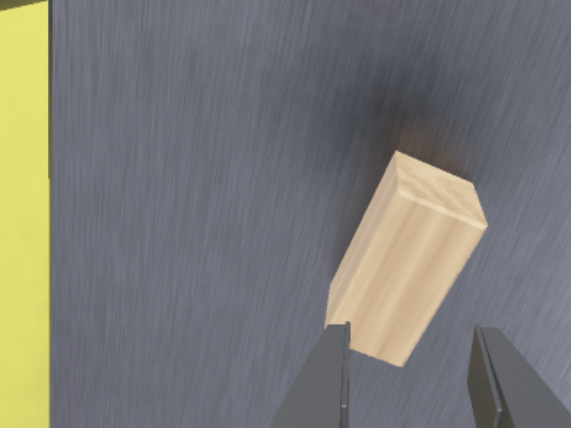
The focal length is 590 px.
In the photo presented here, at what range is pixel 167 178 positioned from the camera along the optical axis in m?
0.16

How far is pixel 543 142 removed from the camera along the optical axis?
138 millimetres

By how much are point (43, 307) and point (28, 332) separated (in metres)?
0.06

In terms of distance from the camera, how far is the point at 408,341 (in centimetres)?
13.6

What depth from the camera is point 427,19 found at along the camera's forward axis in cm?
13.0

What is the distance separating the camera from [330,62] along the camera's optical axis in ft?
0.45

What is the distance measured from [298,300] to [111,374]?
0.07 meters

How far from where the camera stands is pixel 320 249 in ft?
0.52

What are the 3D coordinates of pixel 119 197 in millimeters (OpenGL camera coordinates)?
(-43, 4, -161)

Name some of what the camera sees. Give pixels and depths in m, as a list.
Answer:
- block [405, 257]: 0.127 m

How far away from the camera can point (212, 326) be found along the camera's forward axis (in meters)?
0.17

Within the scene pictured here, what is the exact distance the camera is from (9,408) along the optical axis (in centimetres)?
112.9

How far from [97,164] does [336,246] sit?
0.06m

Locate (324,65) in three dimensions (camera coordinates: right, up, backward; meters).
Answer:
(0.009, 0.034, -0.138)
